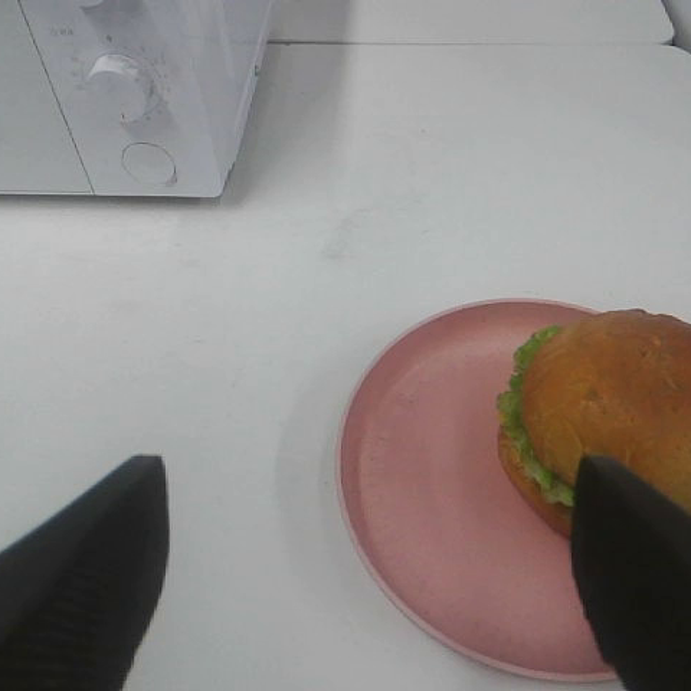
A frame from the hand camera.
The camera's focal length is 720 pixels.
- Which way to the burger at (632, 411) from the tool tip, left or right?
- Right, no doubt.
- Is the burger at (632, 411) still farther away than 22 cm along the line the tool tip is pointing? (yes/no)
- No
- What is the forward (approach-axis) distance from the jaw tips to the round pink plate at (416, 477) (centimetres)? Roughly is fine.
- Roughly 23 cm.
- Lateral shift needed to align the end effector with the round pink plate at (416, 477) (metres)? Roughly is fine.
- From here, 0.03 m right.
